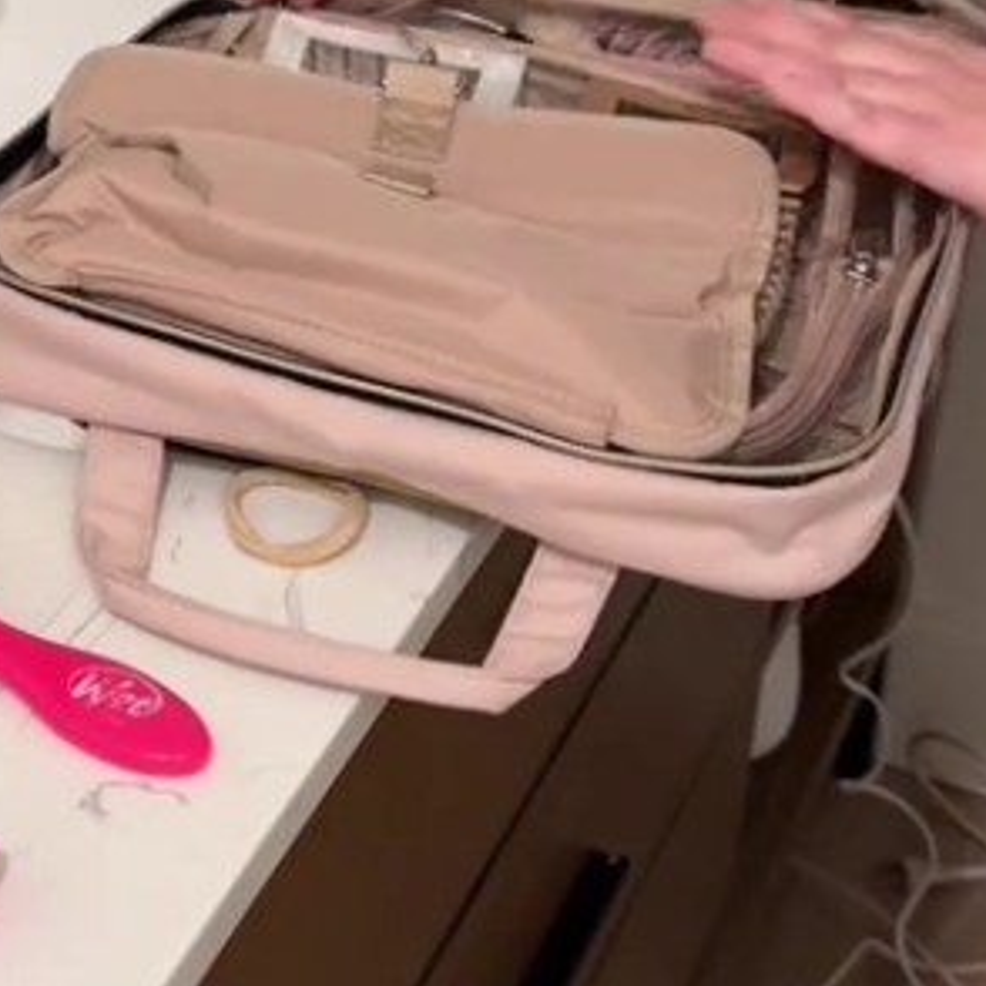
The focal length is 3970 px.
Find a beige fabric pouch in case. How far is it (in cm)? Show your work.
Location: (410, 239)
Opposite edges: (41, 166), (752, 306)
Apparent size = sqrt((752 - 41)**2 + (306 - 166)**2) = 725 px
True size ~ 24.4 cm
Depth = focal length * true size / apparent size = 3970 * 24.4 / 725 = 133.6 cm
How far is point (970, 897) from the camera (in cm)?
220.4
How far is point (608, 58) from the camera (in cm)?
145.2
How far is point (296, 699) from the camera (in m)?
1.25
